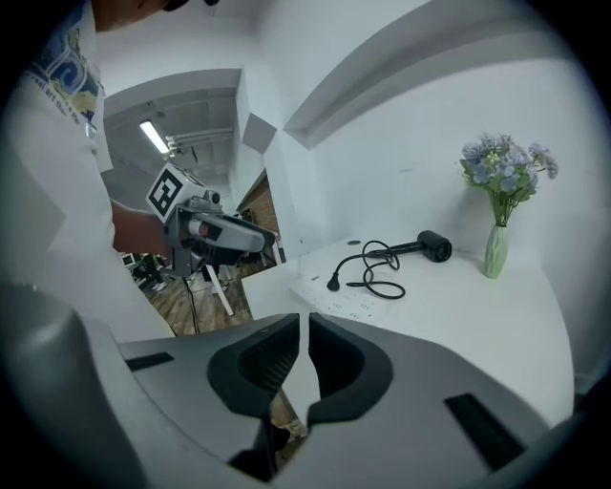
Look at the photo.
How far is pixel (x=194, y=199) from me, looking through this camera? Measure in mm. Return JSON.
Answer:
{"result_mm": 174}
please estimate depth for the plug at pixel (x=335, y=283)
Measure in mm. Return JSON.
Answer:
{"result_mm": 303}
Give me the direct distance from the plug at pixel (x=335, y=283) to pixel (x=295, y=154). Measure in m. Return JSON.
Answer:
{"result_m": 0.900}
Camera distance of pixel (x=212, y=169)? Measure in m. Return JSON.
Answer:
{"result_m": 4.497}
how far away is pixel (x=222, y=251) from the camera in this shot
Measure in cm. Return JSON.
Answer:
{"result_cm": 22.1}
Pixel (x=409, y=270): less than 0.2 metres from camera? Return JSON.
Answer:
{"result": false}
